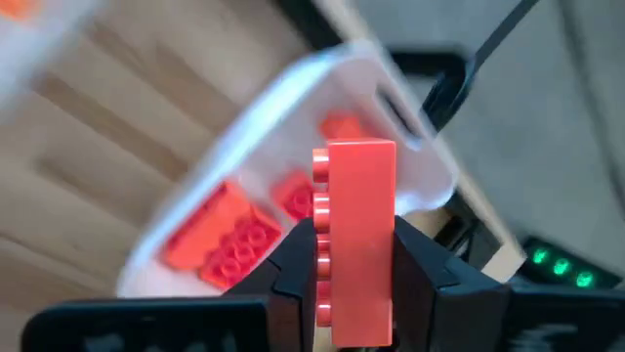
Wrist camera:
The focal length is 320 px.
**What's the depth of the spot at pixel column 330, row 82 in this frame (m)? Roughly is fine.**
0.25 metres.

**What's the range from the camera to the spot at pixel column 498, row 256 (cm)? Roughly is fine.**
42 centimetres.

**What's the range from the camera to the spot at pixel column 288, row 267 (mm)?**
71 millimetres.

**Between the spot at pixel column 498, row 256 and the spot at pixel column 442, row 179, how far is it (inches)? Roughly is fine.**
10 inches.

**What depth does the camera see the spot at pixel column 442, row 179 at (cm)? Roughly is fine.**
24 centimetres.

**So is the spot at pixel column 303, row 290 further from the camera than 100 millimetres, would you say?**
No.

